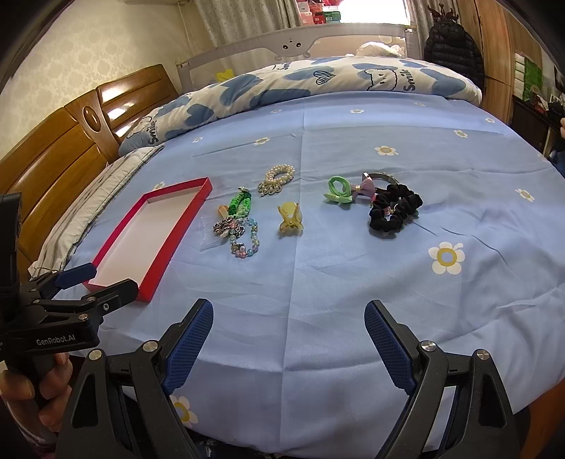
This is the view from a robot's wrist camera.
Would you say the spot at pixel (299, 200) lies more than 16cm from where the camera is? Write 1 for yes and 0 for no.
1

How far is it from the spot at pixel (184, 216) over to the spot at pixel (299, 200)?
19.9cm.

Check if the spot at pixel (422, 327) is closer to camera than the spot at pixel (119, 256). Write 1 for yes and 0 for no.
1

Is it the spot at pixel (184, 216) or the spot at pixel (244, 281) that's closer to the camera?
The spot at pixel (244, 281).

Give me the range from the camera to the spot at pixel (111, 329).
22.6cm.

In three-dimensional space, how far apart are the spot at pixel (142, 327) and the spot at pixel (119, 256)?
21.6cm.

